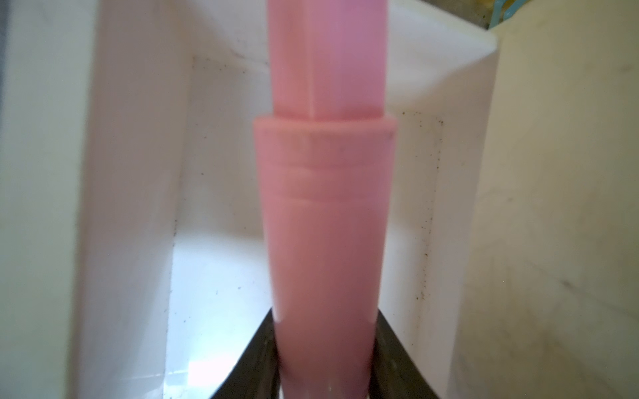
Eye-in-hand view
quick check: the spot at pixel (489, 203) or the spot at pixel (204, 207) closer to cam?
the spot at pixel (489, 203)

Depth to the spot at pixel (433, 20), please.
roughly 76 mm

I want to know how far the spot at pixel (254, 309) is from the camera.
roughly 137 mm

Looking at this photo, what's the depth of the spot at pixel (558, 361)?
roughly 58 mm

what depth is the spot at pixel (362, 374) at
roughly 71 mm

